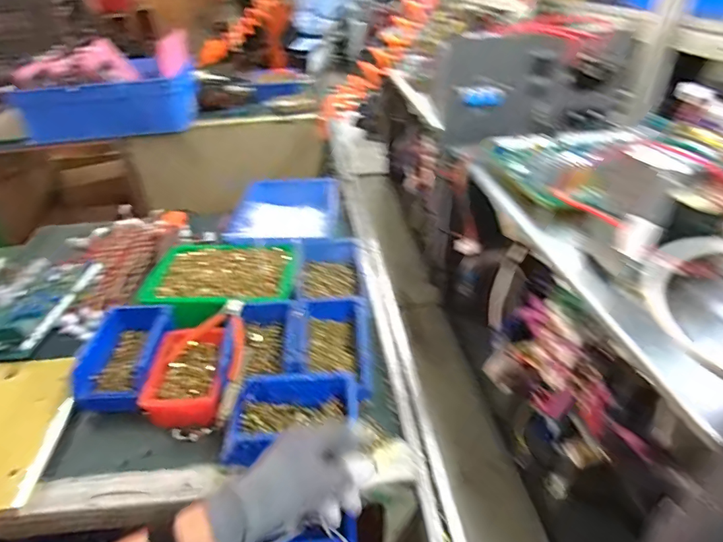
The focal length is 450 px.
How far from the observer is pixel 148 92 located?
5.392ft

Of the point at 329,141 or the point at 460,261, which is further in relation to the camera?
the point at 329,141

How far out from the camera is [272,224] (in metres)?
0.949

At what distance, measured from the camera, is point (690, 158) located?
36.0 cm

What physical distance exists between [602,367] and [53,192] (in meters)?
2.365

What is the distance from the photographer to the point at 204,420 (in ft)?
1.917

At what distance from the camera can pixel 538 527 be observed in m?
0.531

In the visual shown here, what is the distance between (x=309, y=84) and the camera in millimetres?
2074

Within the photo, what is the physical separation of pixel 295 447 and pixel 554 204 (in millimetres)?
360

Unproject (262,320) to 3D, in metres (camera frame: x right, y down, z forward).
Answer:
(-0.154, 0.076, 0.686)

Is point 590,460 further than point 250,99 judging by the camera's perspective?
No

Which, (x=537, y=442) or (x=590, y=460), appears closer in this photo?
(x=590, y=460)

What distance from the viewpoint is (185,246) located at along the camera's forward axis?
2.846ft

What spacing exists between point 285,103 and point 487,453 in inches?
66.38

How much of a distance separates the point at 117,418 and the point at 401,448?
0.382 m

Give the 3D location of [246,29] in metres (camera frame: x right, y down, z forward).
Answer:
(-0.497, -1.034, 1.906)

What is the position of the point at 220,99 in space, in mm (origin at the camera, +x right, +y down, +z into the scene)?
(-591, -713, 1840)

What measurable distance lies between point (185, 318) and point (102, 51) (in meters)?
1.435

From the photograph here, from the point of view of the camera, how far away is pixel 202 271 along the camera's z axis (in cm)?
79.5

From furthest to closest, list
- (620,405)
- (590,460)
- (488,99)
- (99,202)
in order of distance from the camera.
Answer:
(99,202) → (488,99) → (590,460) → (620,405)

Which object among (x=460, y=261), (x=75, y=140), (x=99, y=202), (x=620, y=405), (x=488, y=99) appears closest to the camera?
(x=620, y=405)

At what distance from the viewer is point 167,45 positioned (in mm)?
1626

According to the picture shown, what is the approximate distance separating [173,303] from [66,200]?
186.3 centimetres
